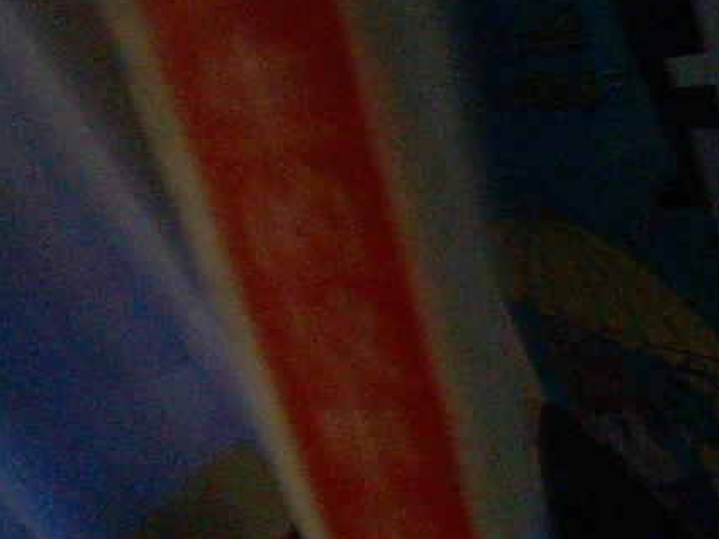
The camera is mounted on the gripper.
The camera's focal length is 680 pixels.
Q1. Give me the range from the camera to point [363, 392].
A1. 64 mm

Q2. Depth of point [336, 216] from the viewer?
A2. 62 mm

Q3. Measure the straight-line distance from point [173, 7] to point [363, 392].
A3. 39 mm

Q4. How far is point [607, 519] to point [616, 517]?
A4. 1 mm

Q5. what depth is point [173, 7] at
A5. 62 mm

